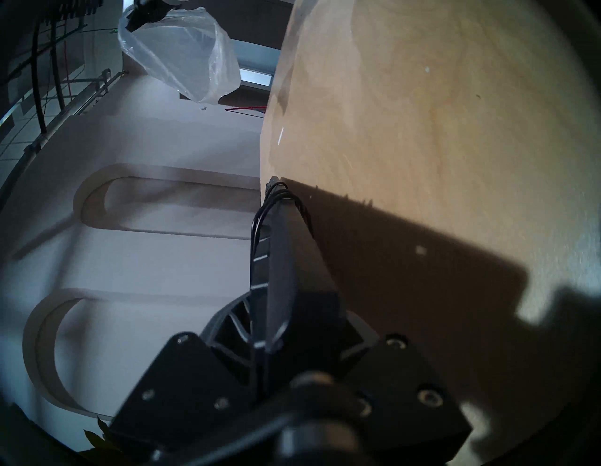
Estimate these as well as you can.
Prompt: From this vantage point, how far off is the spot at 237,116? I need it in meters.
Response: 3.32 metres

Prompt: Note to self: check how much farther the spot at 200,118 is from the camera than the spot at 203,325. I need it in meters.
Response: 1.45 metres

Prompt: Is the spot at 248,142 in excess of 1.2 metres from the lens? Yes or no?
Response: yes

